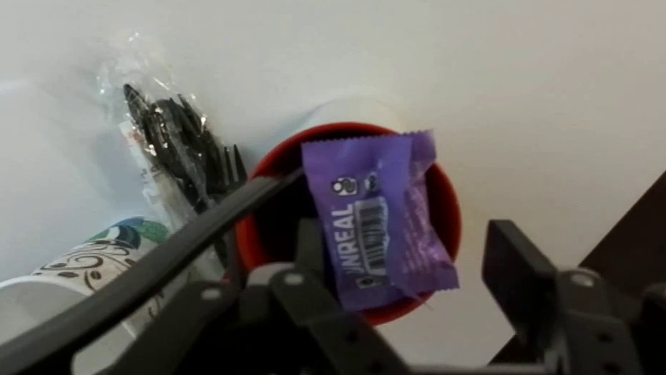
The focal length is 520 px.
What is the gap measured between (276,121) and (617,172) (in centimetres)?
19.4

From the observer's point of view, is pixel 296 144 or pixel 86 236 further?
pixel 86 236

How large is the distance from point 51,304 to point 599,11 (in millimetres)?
304

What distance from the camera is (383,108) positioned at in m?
0.29

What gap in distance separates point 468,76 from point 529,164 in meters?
0.06

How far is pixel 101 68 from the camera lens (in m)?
0.30

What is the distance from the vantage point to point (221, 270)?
1.074 feet

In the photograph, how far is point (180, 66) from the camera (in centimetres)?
29.5

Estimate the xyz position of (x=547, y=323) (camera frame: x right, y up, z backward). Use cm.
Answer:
(5.3, -3.4, -13.3)

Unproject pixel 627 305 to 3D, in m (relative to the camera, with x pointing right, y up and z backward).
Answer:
(0.067, -0.027, -0.124)

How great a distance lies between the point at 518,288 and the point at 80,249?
212 mm

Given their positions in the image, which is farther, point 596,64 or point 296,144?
point 596,64

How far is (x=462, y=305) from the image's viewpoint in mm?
332

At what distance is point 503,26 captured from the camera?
282 mm

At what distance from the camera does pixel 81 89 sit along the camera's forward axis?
0.986 feet

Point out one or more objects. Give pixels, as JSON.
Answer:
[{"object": "packet", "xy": [378, 223]}]

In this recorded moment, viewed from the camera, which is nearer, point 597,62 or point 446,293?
point 597,62

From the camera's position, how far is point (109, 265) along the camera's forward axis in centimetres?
24.1
